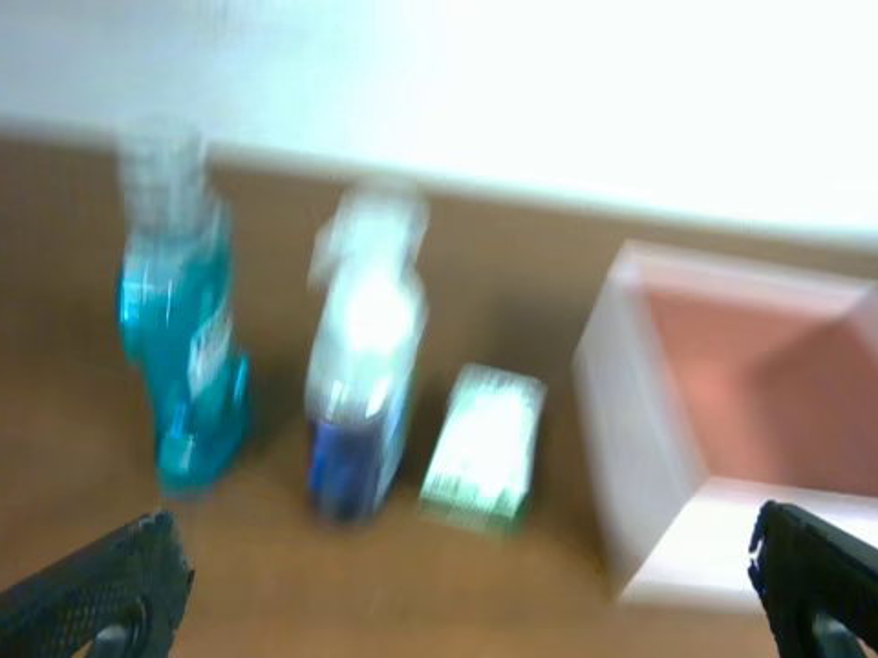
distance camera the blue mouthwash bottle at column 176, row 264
That's 23.7 cm.
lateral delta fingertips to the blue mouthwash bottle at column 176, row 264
12.1 cm to the left, roughly.
